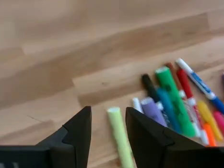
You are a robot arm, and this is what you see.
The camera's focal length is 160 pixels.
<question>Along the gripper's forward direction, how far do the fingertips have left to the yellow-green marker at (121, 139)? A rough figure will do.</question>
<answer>8 cm in the pointing direction.</answer>
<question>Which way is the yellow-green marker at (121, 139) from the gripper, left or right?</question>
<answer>From what I can see, right.</answer>
